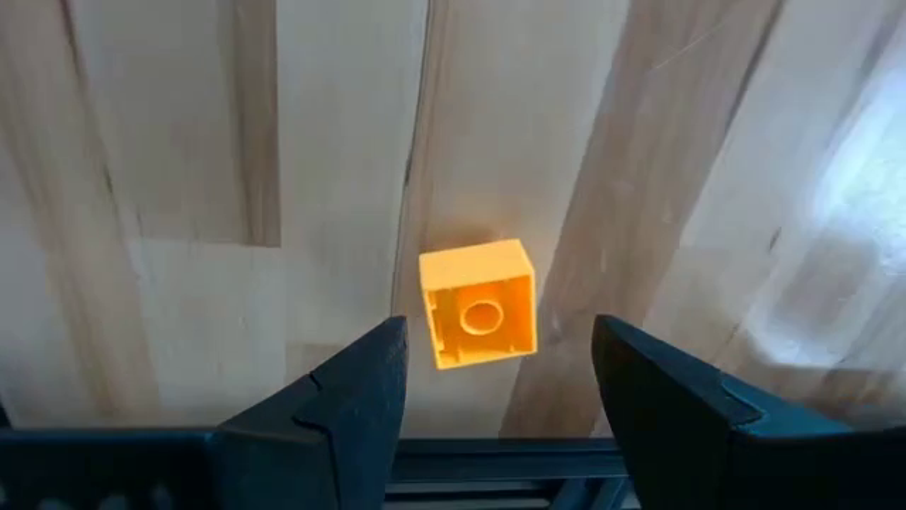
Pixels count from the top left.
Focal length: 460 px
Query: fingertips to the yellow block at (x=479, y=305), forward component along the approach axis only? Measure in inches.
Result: 1.2 inches.
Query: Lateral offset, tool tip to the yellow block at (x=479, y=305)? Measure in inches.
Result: 0.2 inches left.
